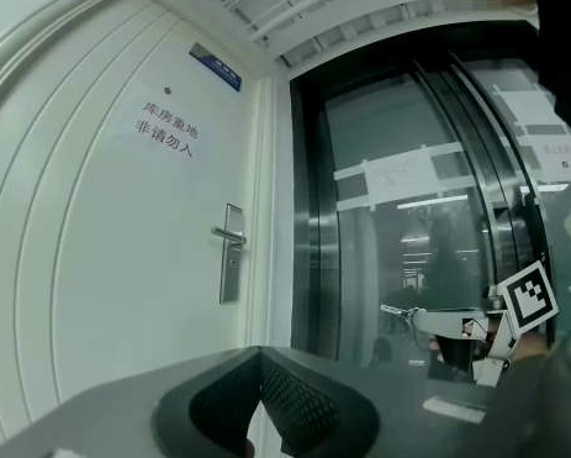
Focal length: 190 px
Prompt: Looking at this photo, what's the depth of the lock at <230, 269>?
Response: About 22.2 in

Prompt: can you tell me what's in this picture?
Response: a wide-angle view past a dark gripper shows a pale door with a lever handle and chinese writing, next to dark-framed glass doors with papers taped on and a white device with a black and white square marker in front.

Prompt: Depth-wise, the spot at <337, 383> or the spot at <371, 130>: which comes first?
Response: The spot at <337, 383>

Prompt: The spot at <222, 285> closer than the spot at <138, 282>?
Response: No

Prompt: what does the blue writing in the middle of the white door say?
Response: the writing on the white door is actually red, and it says 库房重地 非请勿入.

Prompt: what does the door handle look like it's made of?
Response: silvery metal

